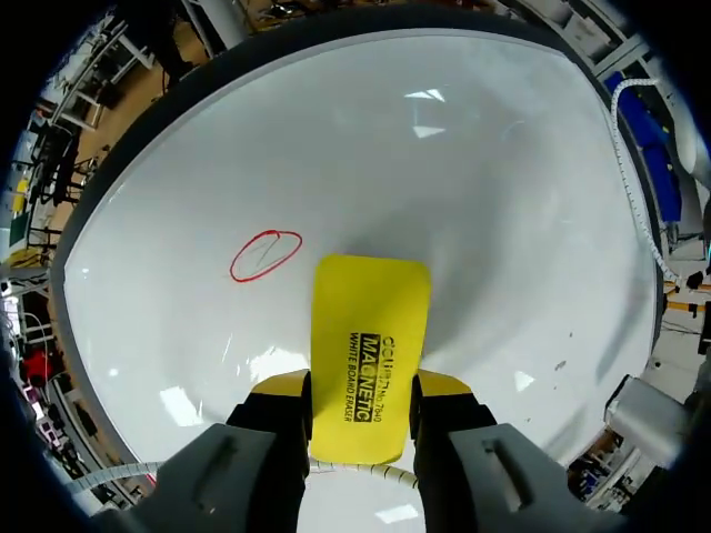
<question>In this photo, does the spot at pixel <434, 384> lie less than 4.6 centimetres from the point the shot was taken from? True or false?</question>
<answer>false</answer>
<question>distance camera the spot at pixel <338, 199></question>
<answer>Maybe 12.9 centimetres.</answer>
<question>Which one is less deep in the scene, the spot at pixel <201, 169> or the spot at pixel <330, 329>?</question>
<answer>Looks like the spot at pixel <330, 329>.</answer>
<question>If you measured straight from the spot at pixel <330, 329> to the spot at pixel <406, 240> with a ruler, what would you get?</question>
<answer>~6.7 centimetres</answer>
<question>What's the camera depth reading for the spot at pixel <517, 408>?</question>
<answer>I'd say 13.6 centimetres.</answer>
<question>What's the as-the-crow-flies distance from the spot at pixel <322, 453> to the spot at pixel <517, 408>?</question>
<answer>15.5 centimetres or so.</answer>
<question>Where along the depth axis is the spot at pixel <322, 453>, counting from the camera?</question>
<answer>I'd estimate 9.1 centimetres.</answer>
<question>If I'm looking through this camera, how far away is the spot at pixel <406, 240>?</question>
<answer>About 13.0 centimetres from the camera.</answer>
